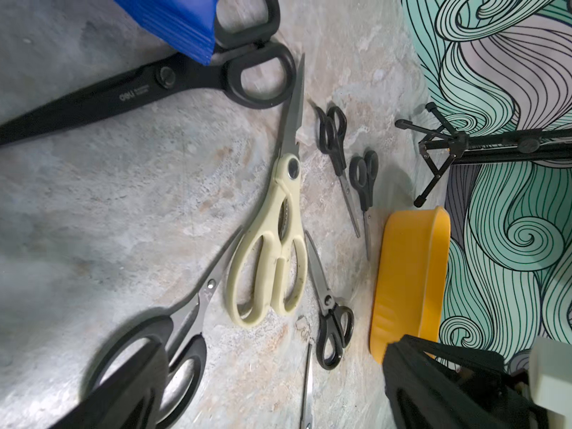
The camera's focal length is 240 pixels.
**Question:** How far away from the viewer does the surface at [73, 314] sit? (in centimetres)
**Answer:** Approximately 9.9 centimetres.

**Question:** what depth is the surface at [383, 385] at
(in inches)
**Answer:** Roughly 17.0 inches.

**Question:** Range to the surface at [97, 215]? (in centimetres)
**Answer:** It's 10.4 centimetres away.

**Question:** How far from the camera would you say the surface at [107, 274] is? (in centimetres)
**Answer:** Around 10.8 centimetres.

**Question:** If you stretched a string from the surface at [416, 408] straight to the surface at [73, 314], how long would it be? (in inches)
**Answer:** Somewhere around 5.4 inches.

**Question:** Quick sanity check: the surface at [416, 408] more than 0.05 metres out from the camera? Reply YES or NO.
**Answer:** YES

